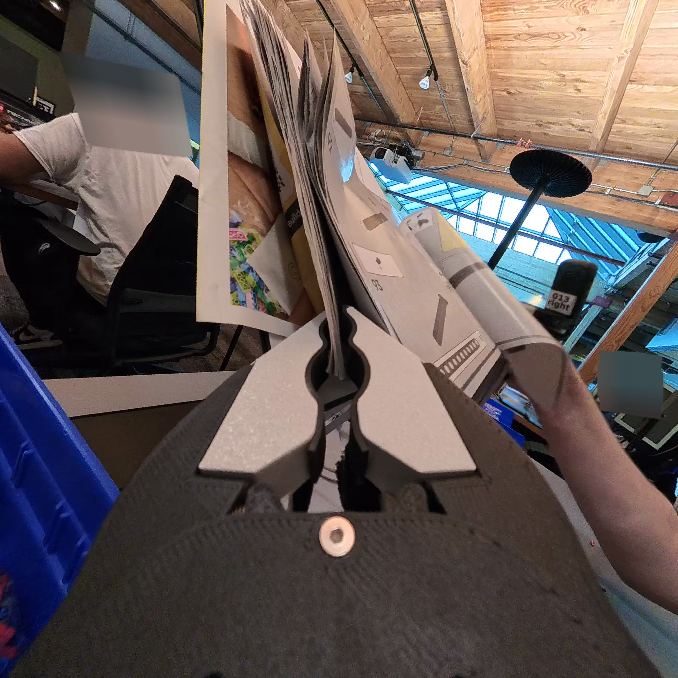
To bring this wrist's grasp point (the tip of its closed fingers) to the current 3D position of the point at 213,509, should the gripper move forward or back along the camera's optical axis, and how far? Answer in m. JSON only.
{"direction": "back", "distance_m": 0.095}

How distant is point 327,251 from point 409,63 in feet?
15.941

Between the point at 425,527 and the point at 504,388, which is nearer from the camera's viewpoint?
the point at 425,527

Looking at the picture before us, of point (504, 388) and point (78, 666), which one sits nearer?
point (78, 666)

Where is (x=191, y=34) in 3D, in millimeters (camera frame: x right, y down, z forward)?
(-2476, -5122, 4789)

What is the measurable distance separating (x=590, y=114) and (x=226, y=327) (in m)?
4.269

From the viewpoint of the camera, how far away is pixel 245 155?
0.447 feet

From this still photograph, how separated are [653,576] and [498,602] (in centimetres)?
54.4

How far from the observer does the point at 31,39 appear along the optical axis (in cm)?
441.2

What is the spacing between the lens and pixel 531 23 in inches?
96.26

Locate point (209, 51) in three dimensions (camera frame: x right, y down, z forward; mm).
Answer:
(-57, -126, 125)

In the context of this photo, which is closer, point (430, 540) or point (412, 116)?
point (430, 540)

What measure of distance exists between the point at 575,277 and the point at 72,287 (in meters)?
1.343

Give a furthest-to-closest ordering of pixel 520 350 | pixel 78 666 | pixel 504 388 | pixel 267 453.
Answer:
pixel 504 388
pixel 520 350
pixel 267 453
pixel 78 666

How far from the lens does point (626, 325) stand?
3288mm

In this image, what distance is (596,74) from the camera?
258.3 cm

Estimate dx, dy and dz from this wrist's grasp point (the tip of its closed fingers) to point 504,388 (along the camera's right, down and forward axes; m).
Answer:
(1.246, 0.387, 1.995)

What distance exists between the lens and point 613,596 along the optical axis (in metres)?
0.417

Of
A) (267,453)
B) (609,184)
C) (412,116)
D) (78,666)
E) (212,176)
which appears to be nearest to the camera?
(78,666)

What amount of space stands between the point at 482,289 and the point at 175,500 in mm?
306

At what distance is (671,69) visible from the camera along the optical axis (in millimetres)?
2278

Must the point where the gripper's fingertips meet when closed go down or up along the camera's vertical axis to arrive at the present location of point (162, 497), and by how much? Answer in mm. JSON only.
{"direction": "down", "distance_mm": 48}

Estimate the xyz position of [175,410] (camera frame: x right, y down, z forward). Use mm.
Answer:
(-196, 86, 342)

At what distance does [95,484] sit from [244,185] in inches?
6.23

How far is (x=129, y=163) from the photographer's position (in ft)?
2.991

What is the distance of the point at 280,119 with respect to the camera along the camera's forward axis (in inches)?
4.98

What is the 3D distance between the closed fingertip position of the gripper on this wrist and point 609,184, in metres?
5.033
